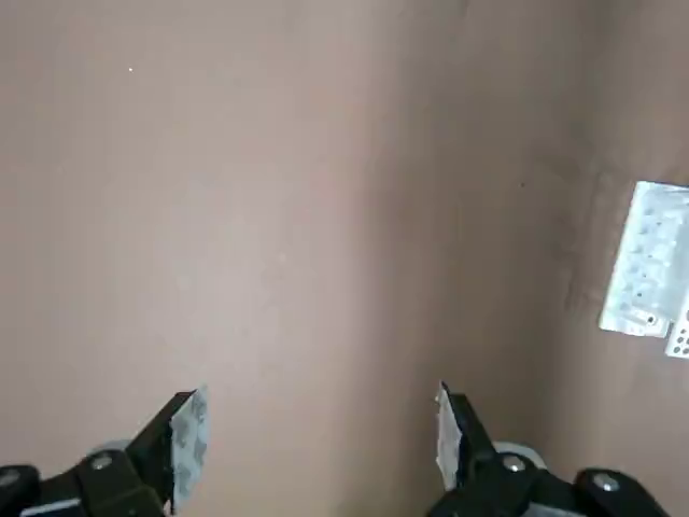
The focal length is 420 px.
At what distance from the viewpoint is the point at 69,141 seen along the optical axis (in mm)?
542

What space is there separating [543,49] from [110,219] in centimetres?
62.5

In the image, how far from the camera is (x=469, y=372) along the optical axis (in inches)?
24.89

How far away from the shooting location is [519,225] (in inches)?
23.40

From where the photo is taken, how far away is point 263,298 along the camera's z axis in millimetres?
595

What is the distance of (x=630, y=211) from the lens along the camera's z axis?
0.597m

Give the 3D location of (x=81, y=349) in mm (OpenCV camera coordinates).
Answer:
(-380, 122, 594)

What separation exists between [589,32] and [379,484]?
719mm

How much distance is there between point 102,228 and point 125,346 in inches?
6.69

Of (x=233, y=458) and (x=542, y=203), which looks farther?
(x=233, y=458)

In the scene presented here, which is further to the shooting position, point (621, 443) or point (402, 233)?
point (621, 443)

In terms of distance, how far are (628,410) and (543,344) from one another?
0.189 meters

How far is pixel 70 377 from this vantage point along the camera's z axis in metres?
0.601

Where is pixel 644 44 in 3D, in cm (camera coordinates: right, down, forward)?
(40.0, -29.5, 55.7)

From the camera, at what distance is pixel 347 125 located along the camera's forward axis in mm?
558

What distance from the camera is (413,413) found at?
2.100 ft

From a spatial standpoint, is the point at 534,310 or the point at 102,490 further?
the point at 534,310

